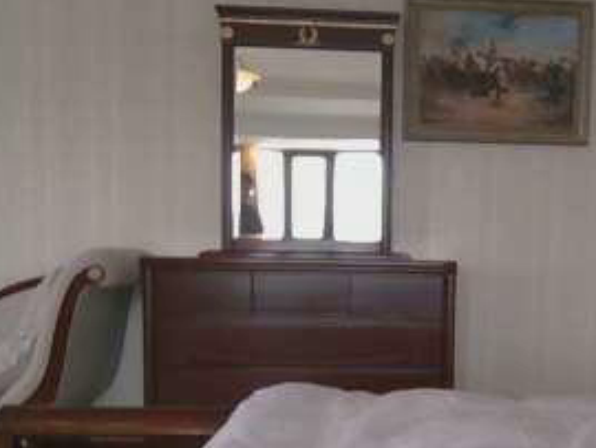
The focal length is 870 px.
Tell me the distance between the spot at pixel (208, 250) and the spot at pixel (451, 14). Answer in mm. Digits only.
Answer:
1416
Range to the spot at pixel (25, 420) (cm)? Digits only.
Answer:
180
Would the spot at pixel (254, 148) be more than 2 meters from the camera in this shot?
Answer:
Yes.
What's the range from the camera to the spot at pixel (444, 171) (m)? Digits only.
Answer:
3.72
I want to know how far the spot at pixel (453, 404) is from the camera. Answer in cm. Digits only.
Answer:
155
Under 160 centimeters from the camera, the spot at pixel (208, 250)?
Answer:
No.
